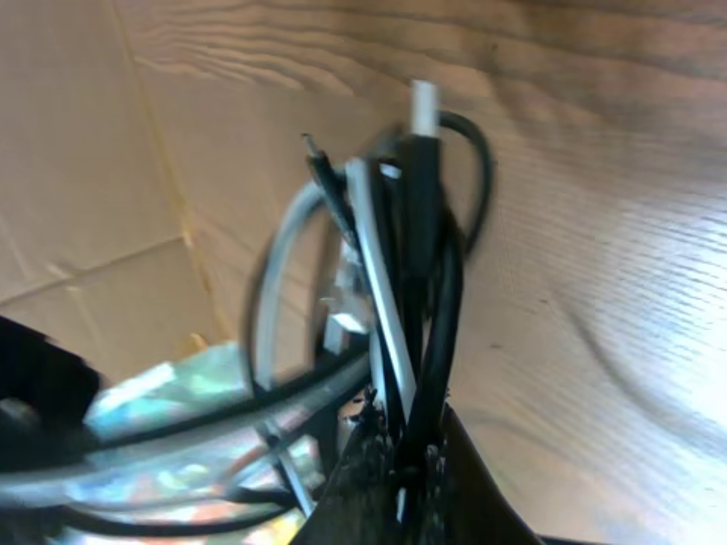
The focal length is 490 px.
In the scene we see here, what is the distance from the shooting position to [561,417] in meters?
0.256

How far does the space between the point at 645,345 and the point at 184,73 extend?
0.506 meters

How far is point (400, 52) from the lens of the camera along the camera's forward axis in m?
0.246

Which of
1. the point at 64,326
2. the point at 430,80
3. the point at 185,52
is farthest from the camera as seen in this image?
the point at 64,326

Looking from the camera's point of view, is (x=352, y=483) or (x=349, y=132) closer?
(x=352, y=483)

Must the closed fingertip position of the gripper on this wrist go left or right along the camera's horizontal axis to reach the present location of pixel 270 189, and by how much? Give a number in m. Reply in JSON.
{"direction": "left", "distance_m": 0.090}

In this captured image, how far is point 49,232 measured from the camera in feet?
2.262

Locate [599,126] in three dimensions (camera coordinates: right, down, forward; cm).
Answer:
(8.8, -5.4, 17.6)

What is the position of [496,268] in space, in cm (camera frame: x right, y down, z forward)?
(6.9, -0.2, 25.2)

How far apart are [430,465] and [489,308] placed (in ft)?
0.673

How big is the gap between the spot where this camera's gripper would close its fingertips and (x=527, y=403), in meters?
0.204

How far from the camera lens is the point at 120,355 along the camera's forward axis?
80.3cm

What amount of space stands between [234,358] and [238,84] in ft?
2.011

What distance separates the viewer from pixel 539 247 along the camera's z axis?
0.729 feet

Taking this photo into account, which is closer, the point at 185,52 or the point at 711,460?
the point at 711,460

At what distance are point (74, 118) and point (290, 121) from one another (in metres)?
0.443

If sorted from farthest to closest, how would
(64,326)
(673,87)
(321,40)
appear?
1. (64,326)
2. (321,40)
3. (673,87)

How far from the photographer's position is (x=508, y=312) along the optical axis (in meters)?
0.258

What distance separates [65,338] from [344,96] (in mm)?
648

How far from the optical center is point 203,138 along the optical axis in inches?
21.86

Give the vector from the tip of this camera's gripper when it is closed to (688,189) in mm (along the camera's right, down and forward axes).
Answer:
(104, -62, 64)

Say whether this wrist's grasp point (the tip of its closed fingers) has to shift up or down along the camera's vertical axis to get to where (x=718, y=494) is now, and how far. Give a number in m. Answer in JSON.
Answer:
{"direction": "down", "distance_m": 0.058}

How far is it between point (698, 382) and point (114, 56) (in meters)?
0.743

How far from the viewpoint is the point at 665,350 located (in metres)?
0.189

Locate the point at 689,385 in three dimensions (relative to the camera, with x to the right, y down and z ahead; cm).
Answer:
(13.0, 4.5, 18.6)

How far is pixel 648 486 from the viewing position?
0.224 metres

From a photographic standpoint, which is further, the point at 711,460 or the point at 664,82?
the point at 711,460
